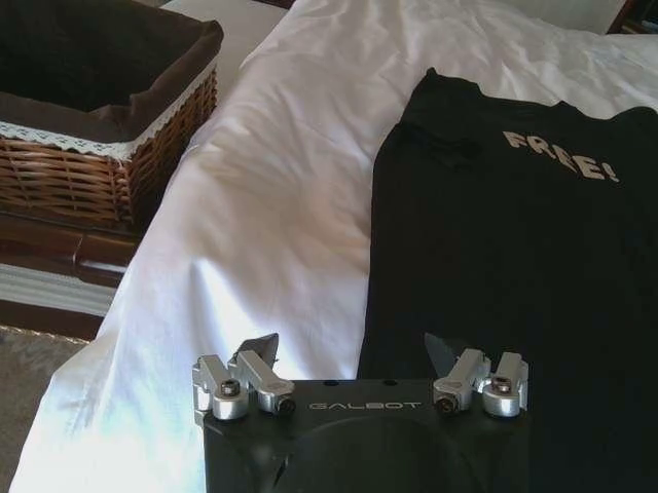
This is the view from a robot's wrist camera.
What's the straight distance from the point at (634, 87) over to the duvet @ (258, 205), in m? Digits only.
1.100
How much deeper does the point at (75, 293) sit in the image than the point at (157, 273), in m? Digits only.
0.233
Find the distance between the duvet @ (258, 205) and the camera. In m, please. Digits only.
0.311
Depth check: which is nearer the camera, the point at (435, 235) or the point at (490, 133)?
point at (435, 235)
